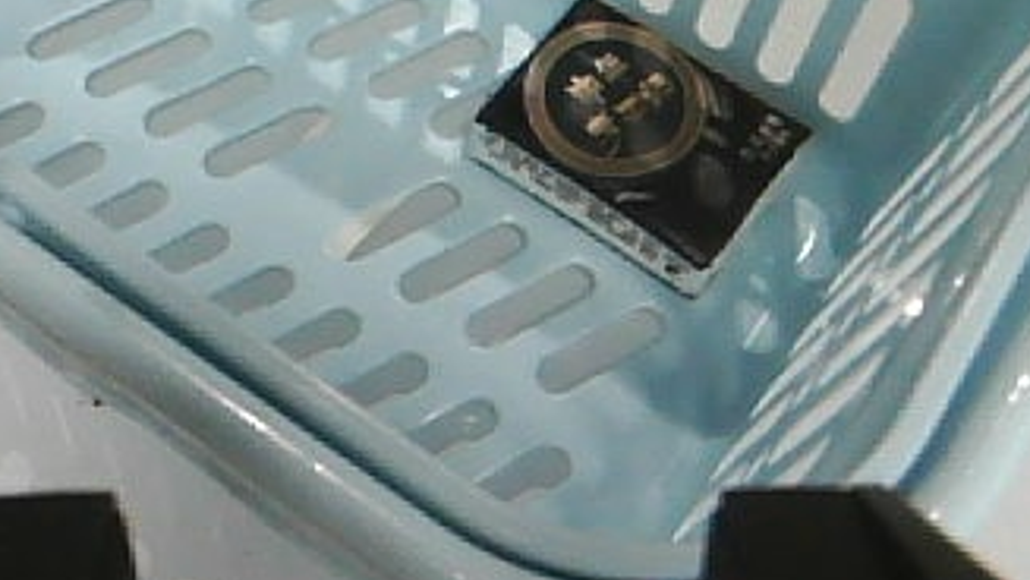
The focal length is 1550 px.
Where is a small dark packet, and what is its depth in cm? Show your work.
Pixel: (615, 127)
Endpoints: (524, 66), (749, 212)
Apparent size = √((749 − 524)² + (212 − 66)²) = 268 px
True size ≈ 7.1 cm
Depth = focal length × true size / apparent size = 1550 × 7.1 / 268 = 41.1 cm
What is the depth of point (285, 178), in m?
0.427
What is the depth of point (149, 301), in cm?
21.9
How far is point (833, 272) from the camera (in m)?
0.409
